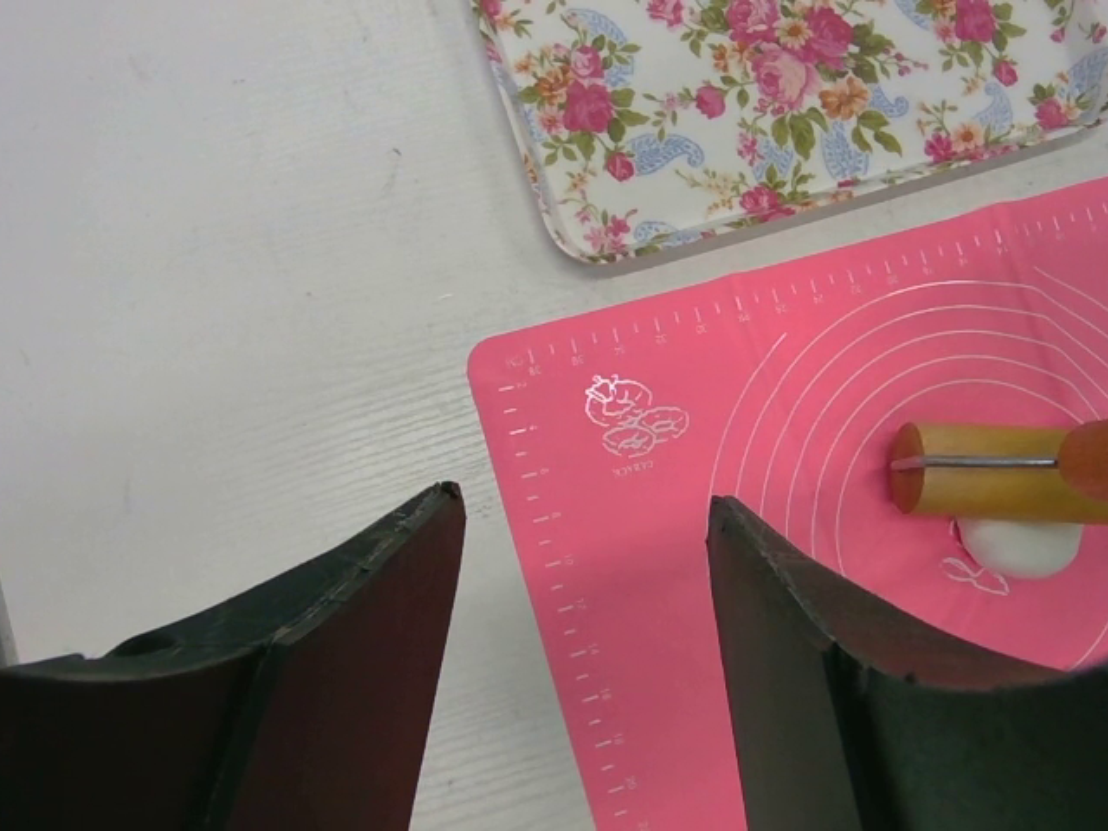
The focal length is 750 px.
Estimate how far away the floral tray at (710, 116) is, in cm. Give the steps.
True size ≈ 26.7 cm
Edge pixels: (515, 131), (1072, 131)
Apparent size = 1072 - 515 = 557 px
Depth = focal length · true size / apparent size = 750 · 26.7 / 557 = 36.0 cm
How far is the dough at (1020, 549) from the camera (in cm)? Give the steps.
True size ≈ 4.9 cm
Edge pixels: (965, 547), (1077, 553)
Apparent size = √((1077 - 965)² + (553 - 547)²) = 112 px
Depth = focal length · true size / apparent size = 750 · 4.9 / 112 = 32.8 cm
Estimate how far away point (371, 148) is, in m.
0.330
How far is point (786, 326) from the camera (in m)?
0.344
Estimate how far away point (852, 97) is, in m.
0.358
